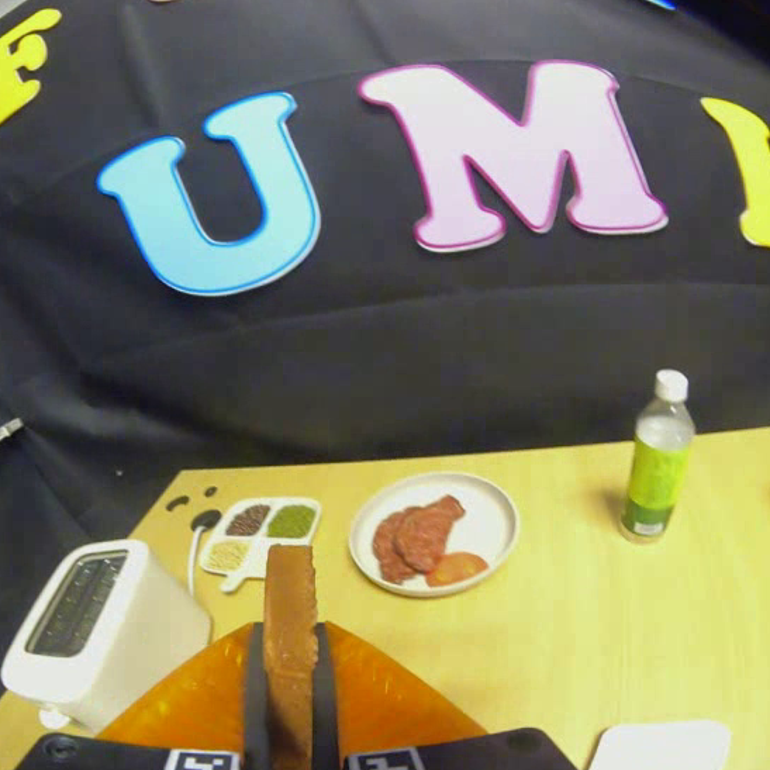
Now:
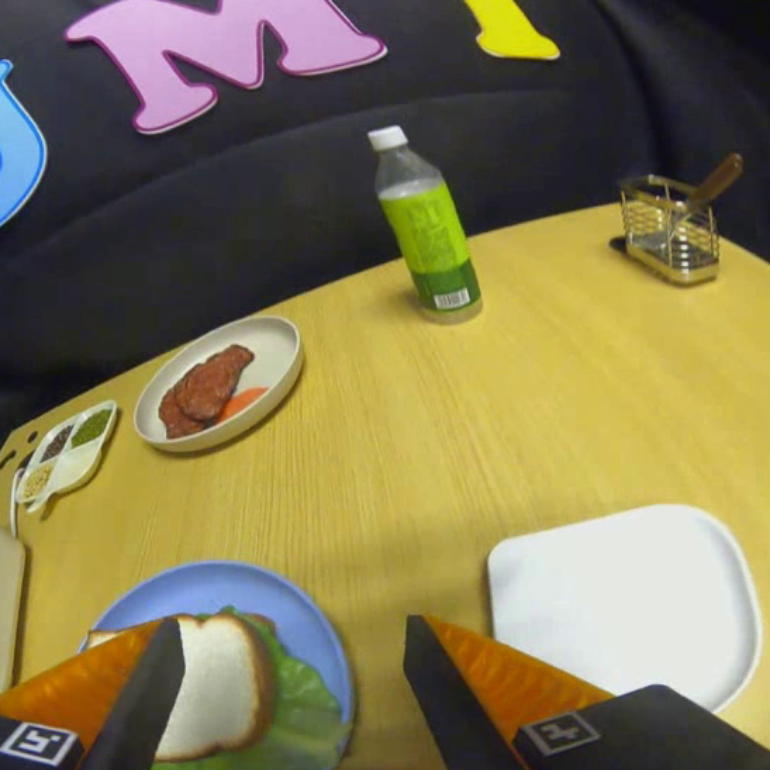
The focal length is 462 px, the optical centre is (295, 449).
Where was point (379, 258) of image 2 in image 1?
[587, 437]
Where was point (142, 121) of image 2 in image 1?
[425, 233]
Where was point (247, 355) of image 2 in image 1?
[459, 511]
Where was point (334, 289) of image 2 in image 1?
[542, 459]
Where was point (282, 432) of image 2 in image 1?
[483, 603]
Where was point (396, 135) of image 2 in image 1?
[679, 384]
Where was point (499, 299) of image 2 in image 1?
[676, 521]
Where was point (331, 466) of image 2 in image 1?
[519, 645]
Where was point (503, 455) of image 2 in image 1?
[637, 669]
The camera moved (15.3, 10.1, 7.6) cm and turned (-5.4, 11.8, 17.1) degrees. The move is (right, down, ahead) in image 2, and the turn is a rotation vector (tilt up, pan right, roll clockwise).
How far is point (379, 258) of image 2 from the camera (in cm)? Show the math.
Match in image 1: (587, 437)
Lens distortion: too large to triangulate
Estimated depth ≈ 60.1 cm
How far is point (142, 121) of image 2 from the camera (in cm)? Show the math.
Match in image 1: (425, 233)
Lens distortion: too large to triangulate
Estimated depth ≈ 42.3 cm
